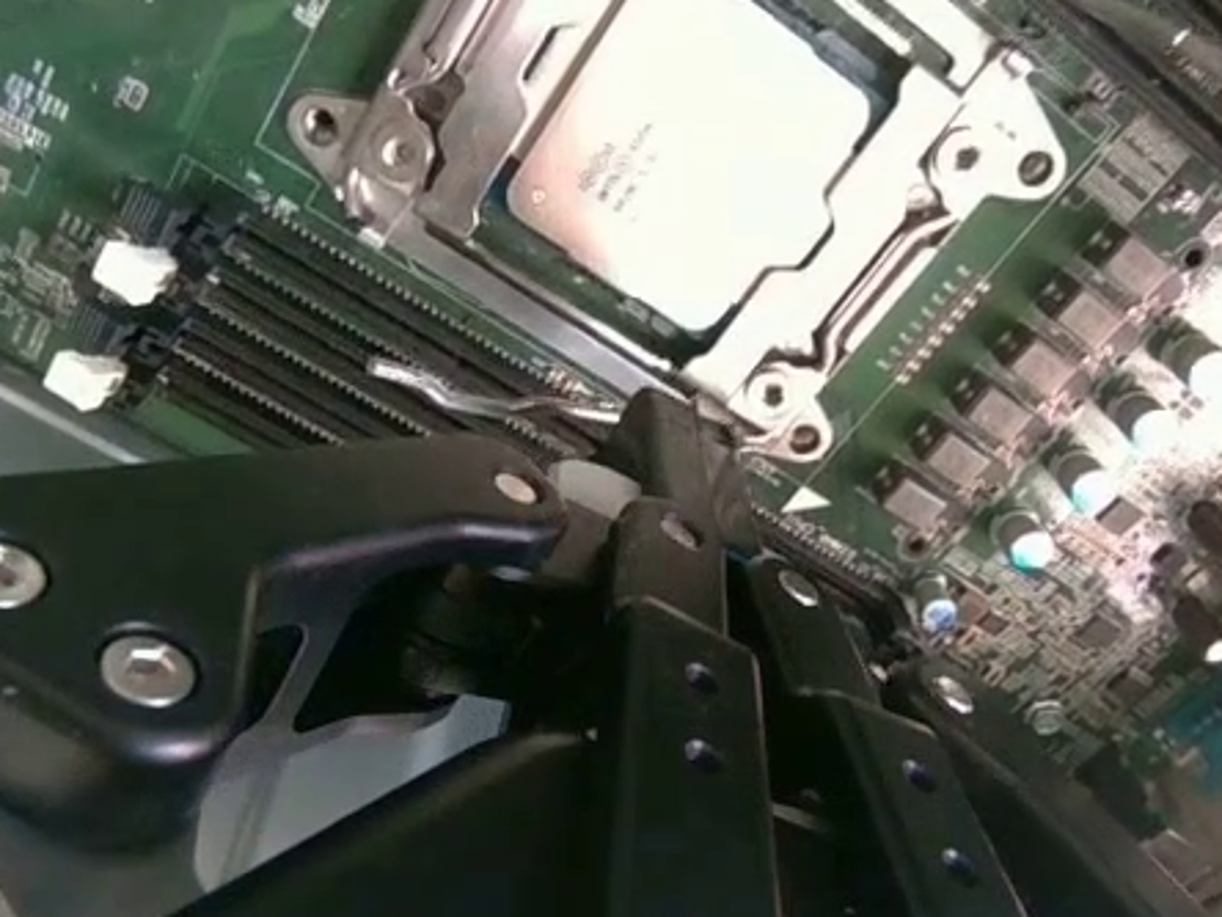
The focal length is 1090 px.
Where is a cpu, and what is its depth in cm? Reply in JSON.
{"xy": [667, 136], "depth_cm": 15.9}
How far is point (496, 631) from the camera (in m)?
0.110
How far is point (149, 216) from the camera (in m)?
0.155
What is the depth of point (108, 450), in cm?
18.6
